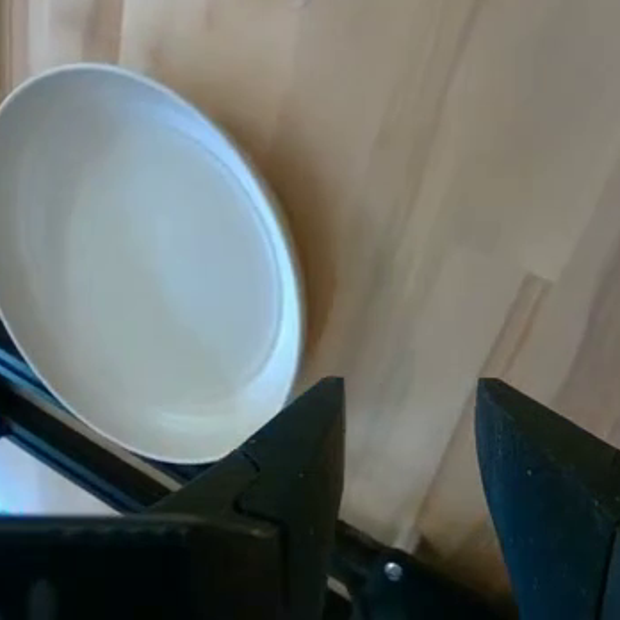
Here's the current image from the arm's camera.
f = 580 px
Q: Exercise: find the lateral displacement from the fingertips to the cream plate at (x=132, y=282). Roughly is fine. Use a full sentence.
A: The off-center distance of the cream plate at (x=132, y=282) from the gripper centerline is 14 cm left.
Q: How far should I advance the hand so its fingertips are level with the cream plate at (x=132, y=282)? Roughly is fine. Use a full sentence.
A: Along where the gripper points, the separation between its tips and the cream plate at (x=132, y=282) is 20 cm.
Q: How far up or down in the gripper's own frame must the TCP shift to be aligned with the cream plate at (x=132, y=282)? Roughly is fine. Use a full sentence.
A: The up/down move of the end effector in its own frame that lines it up with the cream plate at (x=132, y=282) is 4 cm down.
